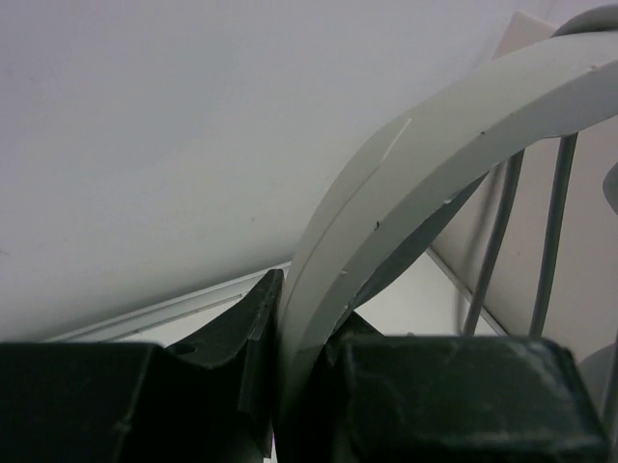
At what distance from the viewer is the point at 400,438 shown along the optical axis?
29mm

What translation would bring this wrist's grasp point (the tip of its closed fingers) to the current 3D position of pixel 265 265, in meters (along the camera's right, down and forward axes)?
(-0.102, 0.051, 0.727)

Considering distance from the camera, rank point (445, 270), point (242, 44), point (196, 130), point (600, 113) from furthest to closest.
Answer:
point (445, 270) > point (196, 130) > point (242, 44) > point (600, 113)

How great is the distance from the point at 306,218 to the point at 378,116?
26.0 cm

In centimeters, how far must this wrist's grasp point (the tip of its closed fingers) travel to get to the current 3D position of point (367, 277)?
7.6

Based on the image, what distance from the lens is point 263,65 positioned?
0.530 meters

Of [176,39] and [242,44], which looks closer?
[176,39]

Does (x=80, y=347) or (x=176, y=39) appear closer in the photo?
(x=80, y=347)

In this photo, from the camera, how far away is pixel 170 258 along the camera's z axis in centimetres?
70.8

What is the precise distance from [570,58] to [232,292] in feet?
2.550

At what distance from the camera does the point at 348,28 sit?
555 millimetres

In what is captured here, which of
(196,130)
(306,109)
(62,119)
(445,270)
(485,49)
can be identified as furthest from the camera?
(445,270)

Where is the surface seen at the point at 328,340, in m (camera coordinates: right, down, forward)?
(0.004, 0.022, 0.080)

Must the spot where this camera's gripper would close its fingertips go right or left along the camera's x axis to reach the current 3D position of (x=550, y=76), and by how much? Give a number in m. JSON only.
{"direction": "right", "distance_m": 0.048}

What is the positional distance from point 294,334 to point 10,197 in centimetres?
55.9

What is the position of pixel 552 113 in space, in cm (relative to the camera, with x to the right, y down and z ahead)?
(4.2, -2.1, 6.5)

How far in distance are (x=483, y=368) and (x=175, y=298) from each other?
2.638ft

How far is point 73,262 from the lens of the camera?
0.603m

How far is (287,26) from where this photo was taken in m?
0.508

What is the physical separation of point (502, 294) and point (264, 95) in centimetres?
71.3

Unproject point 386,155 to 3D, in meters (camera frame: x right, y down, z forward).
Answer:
(0.016, -0.017, 0.078)

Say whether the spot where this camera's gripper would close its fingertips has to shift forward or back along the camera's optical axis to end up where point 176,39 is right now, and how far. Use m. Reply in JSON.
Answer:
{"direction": "forward", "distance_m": 0.301}

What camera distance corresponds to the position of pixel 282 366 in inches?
3.46

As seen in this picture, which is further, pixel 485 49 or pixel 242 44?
pixel 485 49

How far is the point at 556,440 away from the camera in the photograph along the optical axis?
0.029 meters

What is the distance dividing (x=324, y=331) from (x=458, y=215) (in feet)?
3.076

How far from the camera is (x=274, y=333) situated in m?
0.099
